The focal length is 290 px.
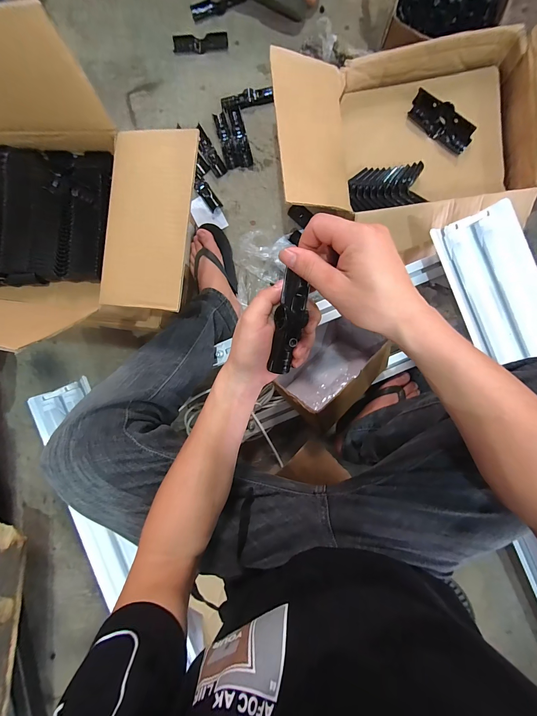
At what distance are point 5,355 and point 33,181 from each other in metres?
0.52

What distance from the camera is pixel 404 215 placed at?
53.2 cm

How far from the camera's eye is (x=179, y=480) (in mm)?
324

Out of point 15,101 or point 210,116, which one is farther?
point 210,116

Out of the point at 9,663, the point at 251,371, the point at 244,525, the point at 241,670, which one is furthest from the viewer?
the point at 9,663

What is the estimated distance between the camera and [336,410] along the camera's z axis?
52.2 cm

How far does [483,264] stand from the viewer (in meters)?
0.47

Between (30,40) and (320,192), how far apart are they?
0.57 metres

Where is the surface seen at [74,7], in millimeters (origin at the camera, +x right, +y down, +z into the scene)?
(-487, -879, 729)

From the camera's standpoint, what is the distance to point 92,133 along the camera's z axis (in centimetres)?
63.6

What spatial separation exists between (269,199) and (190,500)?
65.6cm

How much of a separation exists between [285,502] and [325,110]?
2.200ft

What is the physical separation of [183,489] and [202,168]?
2.316 ft

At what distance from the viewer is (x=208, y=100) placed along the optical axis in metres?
0.69

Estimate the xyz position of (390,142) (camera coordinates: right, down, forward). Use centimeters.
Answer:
(24.4, -43.3, 58.2)

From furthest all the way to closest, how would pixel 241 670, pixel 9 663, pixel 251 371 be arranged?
pixel 9 663 > pixel 251 371 > pixel 241 670

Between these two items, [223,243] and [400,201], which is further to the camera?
[223,243]

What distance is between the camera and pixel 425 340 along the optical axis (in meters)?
0.23

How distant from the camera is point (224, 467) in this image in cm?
33.8

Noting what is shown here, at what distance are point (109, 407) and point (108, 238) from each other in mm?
266

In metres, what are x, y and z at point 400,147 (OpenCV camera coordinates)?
(0.263, -0.420, 0.581)

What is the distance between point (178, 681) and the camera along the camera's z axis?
0.688ft

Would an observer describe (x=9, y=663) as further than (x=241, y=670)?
Yes
